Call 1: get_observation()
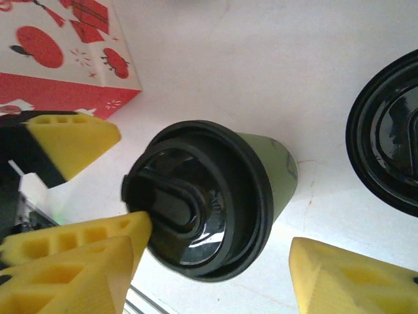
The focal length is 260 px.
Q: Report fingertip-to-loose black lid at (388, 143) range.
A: Close to 13.3 cm.
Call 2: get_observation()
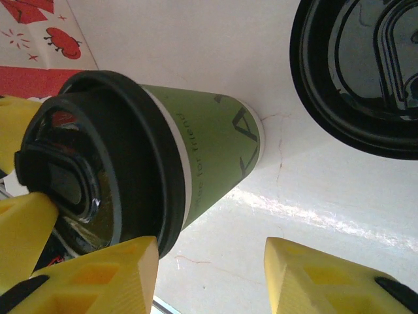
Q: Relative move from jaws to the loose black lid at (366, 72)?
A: Shift 7.0 cm to the right, 5.5 cm up and 5.1 cm forward.
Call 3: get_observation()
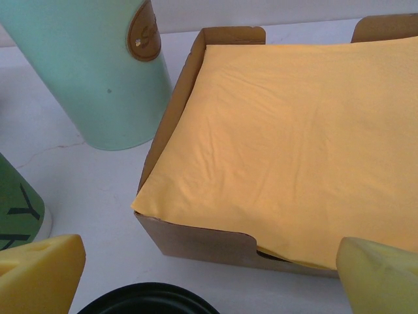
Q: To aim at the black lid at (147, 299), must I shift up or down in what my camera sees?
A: Down from the camera's view.
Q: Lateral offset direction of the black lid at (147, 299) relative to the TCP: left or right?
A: Left, as far as I can tell.
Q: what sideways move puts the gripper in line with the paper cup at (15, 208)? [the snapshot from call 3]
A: I'd say 12.3 cm to the left.
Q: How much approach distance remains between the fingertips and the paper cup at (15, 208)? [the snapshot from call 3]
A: 5.8 cm or so.
